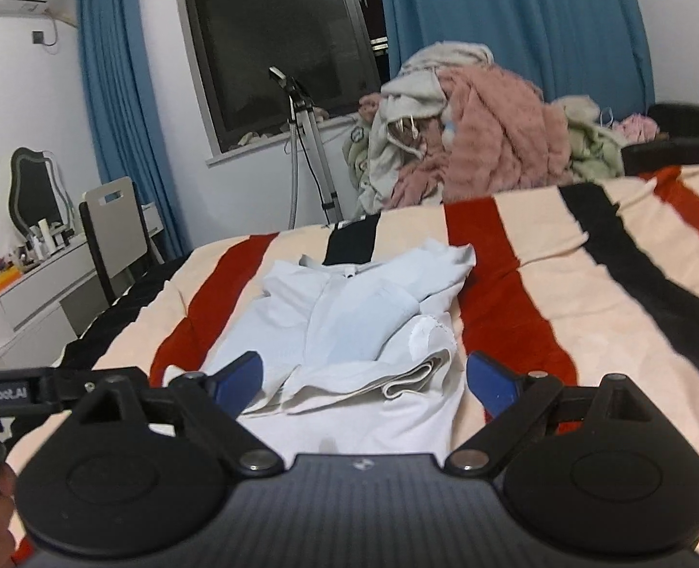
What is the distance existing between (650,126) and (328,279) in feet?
5.105

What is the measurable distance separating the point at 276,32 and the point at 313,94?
1.357ft

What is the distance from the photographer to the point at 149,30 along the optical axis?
1.421m

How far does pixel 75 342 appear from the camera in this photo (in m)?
0.454

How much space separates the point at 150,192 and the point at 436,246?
1.829 m

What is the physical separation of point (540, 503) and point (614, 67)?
2.049 meters

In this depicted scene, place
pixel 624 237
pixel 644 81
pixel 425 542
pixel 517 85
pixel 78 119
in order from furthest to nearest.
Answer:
pixel 78 119 > pixel 644 81 > pixel 517 85 > pixel 624 237 > pixel 425 542

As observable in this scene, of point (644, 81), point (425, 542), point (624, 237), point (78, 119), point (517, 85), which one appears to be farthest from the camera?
point (78, 119)

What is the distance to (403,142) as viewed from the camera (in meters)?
1.120

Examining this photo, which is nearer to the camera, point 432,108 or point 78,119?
point 432,108

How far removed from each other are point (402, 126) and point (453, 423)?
105.8 centimetres

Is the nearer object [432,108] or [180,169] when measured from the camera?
[432,108]

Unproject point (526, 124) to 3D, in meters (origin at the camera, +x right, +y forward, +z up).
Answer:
(0.552, 0.953, 0.498)

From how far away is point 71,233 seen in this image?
1460mm

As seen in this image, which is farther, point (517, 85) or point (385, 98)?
point (385, 98)

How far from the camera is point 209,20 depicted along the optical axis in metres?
1.469

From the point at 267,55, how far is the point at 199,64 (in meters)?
0.392

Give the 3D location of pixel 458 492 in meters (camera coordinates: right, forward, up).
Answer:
(0.017, 0.049, -0.034)

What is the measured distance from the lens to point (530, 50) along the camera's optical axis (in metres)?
1.261

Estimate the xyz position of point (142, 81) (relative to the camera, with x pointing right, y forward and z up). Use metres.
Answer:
(-1.159, 1.507, 1.094)

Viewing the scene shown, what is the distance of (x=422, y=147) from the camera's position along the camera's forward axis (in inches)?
44.37

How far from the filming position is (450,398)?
0.811 ft

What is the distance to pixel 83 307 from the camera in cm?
128.7
